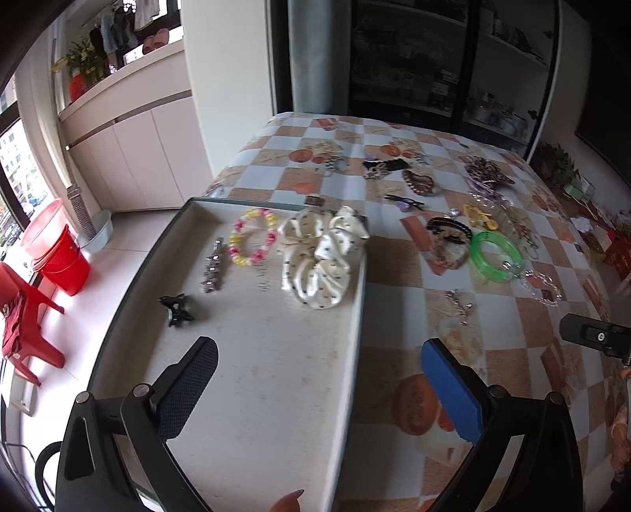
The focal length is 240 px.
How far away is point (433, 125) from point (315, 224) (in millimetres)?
988

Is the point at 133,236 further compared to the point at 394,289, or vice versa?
the point at 133,236

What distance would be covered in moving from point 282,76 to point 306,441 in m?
0.765

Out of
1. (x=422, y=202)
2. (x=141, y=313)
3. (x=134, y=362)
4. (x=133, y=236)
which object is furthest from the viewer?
(x=133, y=236)

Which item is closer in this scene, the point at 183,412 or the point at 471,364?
the point at 183,412

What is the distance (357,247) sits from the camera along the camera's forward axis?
0.208 meters

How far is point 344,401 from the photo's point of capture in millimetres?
148

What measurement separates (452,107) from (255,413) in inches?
46.68

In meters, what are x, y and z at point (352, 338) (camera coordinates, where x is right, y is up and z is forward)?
(0.027, -0.053, 0.183)

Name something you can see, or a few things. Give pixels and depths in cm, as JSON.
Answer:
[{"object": "silver sparkly hair clip", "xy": [213, 268], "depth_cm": 23.1}]

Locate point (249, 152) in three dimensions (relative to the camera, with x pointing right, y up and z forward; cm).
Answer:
(-12.8, 21.9, 40.3)

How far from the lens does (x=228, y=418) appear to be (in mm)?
153

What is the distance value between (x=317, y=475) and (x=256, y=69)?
0.799 metres

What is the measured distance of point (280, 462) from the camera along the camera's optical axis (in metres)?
0.136

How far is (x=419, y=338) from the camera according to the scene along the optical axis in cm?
20.1

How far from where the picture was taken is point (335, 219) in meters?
0.217

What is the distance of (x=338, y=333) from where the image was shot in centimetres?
20.2

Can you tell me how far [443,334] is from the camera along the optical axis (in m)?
0.202
